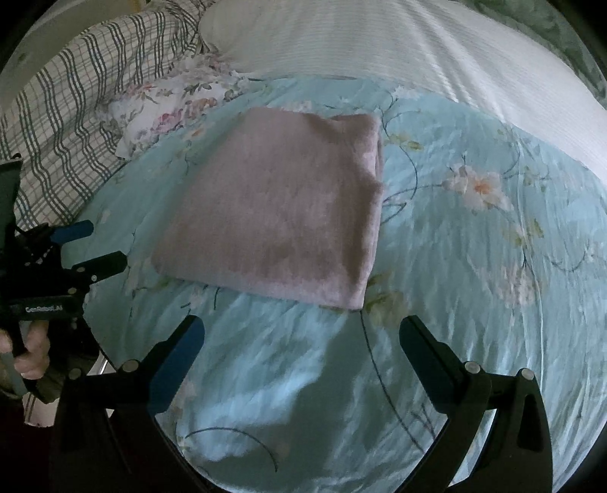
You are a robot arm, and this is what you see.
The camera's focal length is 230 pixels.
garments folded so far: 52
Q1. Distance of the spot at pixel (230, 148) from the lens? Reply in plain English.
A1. In camera coordinates, the spot at pixel (230, 148) has a depth of 10.9 inches.

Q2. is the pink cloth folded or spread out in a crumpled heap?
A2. it's folded into a neat, flat shape.

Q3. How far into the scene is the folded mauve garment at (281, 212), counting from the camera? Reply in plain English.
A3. The photo places the folded mauve garment at (281, 212) at a depth of 8.5 inches.

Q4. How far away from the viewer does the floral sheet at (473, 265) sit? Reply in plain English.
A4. The floral sheet at (473, 265) is at a depth of 7.1 inches.

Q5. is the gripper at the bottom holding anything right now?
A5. no, its jaws are open and empty.

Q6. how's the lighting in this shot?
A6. it's fairly dim and muted, with a soft shadow falling across the bed.

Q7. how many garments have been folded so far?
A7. 52 garments have been folded so far.

